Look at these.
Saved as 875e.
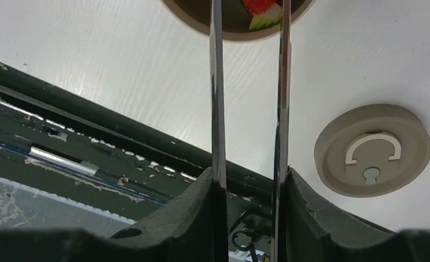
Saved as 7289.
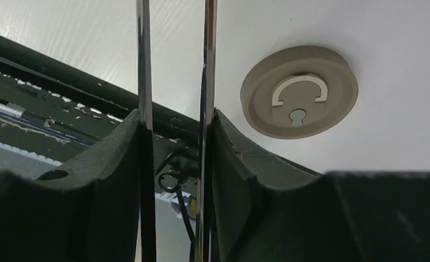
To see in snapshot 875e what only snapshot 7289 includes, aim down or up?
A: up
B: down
B
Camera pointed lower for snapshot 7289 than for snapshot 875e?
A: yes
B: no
A
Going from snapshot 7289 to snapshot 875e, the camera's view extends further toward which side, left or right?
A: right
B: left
B
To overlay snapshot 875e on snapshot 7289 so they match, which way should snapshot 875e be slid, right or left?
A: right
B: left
B
